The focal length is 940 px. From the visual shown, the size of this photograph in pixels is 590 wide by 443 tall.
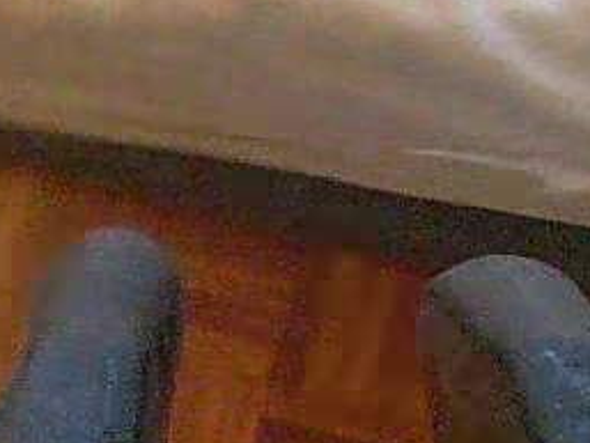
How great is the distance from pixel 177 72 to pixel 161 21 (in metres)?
0.03

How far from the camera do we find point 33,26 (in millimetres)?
270

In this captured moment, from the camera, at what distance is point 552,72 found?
0.825 feet

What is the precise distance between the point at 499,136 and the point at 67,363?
8.80 inches

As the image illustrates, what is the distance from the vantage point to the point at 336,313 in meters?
0.68

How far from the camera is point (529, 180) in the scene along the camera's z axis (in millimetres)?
302

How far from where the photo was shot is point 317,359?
2.224 feet

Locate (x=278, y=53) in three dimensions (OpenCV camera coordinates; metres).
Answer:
(-0.005, -0.048, 0.265)

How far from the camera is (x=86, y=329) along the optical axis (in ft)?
0.25

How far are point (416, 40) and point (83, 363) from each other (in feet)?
0.65

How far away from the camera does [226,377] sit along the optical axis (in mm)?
681

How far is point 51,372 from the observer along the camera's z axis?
7.0 cm

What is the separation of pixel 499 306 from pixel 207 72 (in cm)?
20.5

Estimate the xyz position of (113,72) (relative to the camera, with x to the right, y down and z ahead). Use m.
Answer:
(-0.058, -0.047, 0.291)

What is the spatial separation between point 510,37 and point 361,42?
0.129 ft

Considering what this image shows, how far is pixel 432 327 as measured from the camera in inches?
4.10

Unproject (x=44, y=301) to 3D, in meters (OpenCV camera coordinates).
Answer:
(-0.024, 0.008, 0.086)
